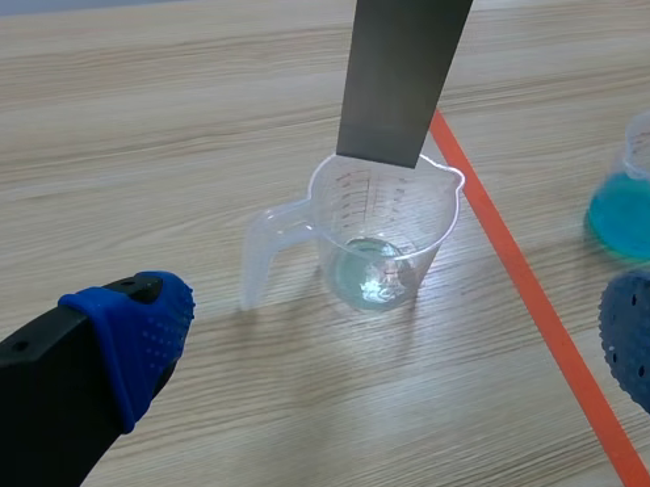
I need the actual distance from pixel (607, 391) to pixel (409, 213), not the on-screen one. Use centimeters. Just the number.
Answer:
18.6
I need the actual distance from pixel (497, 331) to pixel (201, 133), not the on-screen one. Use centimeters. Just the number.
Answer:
30.2
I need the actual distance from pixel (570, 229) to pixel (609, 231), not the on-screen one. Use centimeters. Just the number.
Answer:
3.2
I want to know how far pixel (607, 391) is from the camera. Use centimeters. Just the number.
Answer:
33.8
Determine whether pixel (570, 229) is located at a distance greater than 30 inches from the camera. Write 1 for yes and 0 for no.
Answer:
0
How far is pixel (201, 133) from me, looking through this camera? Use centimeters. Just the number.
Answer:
46.8
